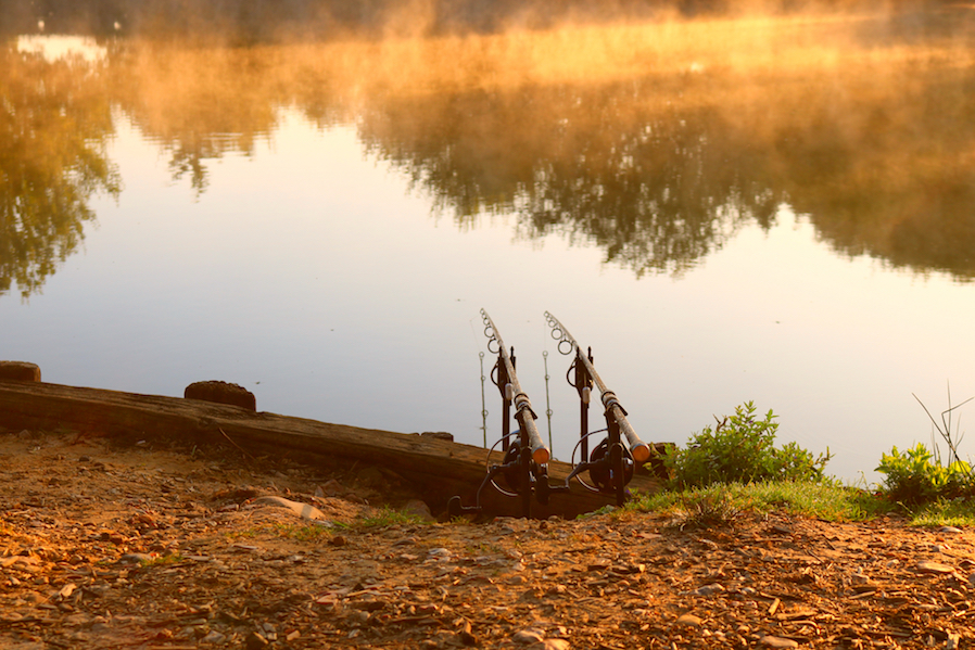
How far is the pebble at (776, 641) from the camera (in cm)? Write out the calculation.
Edge pixels: (759, 640), (798, 647)
Actual size: about 13.1 cm
Size in the image = sqrt((798 - 759)^2 + (647 - 640)^2) = 40 px
Focal length: about 900 px
Depth = focal length * actual size / size in the image = 900 * 13.1 / 40 = 294.8 cm
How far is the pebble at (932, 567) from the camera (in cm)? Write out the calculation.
Edge pixels: (915, 565), (954, 569)
Actual size: about 15.1 cm
Size in the image = sqrt((954 - 915)^2 + (569 - 565)^2) = 39 px
Depth = focal length * actual size / size in the image = 900 * 15.1 / 39 = 348.5 cm
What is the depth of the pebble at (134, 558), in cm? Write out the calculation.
Edge pixels: (121, 558), (152, 558)
Actual size: about 13.5 cm
Size in the image = 152 - 121 = 31 px
Depth = focal length * actual size / size in the image = 900 * 13.5 / 31 = 391.9 cm
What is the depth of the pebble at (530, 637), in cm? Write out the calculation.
Edge pixels: (512, 638), (544, 635)
Actual size: about 11.0 cm
Size in the image = sqrt((544 - 512)^2 + (638 - 635)^2) = 32 px
Depth = focal length * actual size / size in the image = 900 * 11.0 / 32 = 309.4 cm
